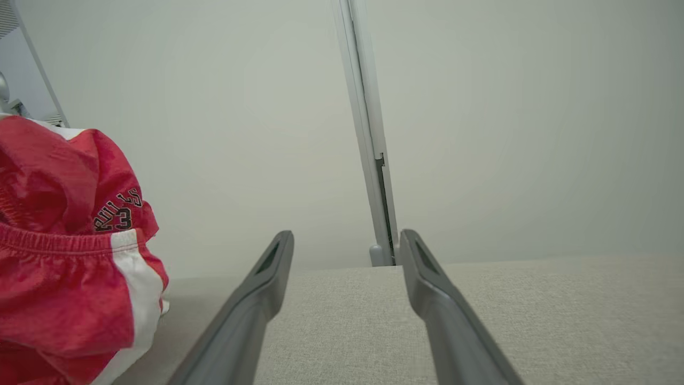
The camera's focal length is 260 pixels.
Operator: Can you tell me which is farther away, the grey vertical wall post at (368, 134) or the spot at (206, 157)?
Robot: the spot at (206, 157)
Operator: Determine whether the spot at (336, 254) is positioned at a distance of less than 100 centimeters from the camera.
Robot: yes
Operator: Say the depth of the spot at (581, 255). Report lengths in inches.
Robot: about 24.1 inches
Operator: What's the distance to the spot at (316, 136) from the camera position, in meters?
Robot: about 0.679 meters
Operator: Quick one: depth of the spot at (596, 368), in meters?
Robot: about 0.204 meters
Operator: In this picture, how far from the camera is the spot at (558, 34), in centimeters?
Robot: about 49.4 centimeters
